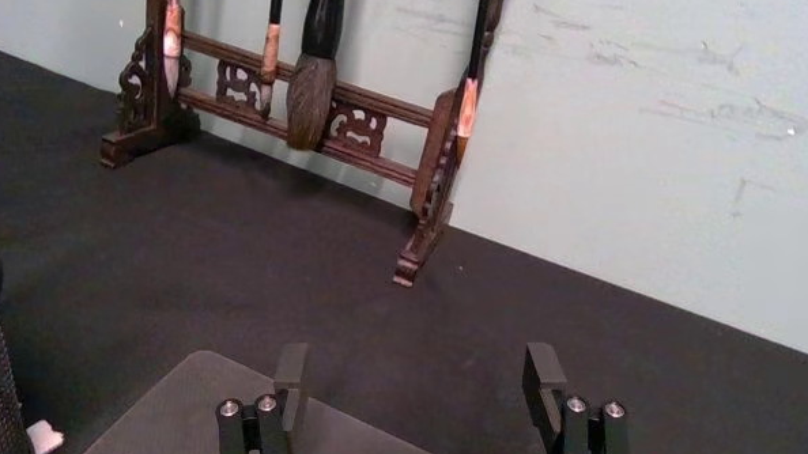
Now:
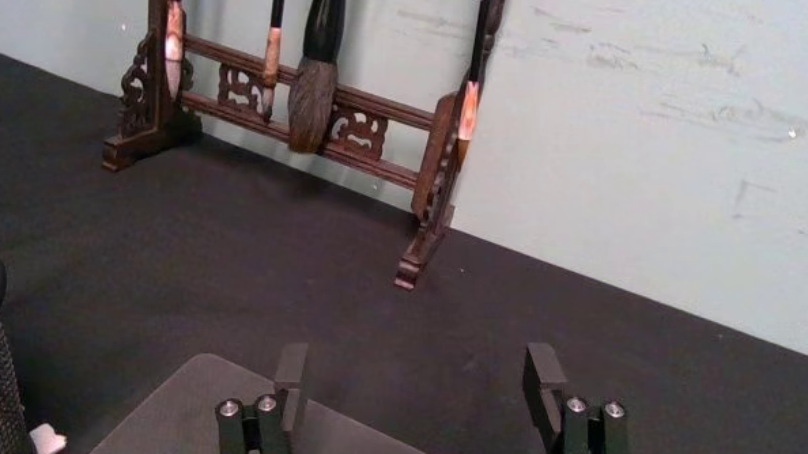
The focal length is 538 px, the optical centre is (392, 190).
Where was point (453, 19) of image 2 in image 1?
[452, 16]
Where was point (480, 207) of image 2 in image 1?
[479, 204]
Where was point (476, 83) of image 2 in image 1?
[475, 80]
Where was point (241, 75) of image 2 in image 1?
[239, 72]
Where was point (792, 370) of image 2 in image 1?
[790, 368]
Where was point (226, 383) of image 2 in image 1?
[224, 381]
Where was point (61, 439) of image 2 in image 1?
[59, 436]
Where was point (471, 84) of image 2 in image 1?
[470, 81]
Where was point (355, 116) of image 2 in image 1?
[354, 113]
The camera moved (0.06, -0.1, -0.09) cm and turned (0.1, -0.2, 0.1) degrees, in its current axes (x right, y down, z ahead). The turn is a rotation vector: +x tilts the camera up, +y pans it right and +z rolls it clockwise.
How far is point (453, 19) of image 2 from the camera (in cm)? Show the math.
Match in image 1: (452, 16)
Lens distortion: small
Corrected for the turn = (452, 16) rotated by (-0.1, 0.2, -0.1) degrees = (454, 17)
Parallax in y = 17 − 19 = -2 px, too small to triangulate
Estimated depth ≈ 38.6 cm
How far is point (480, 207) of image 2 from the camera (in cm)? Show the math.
Match in image 1: (479, 204)
Lens distortion: small
Corrected for the turn = (479, 204) rotated by (-0.1, 0.2, -0.1) degrees = (481, 205)
Parallax in y = 205 − 207 = -2 px, too small to triangulate
Estimated depth ≈ 42.8 cm
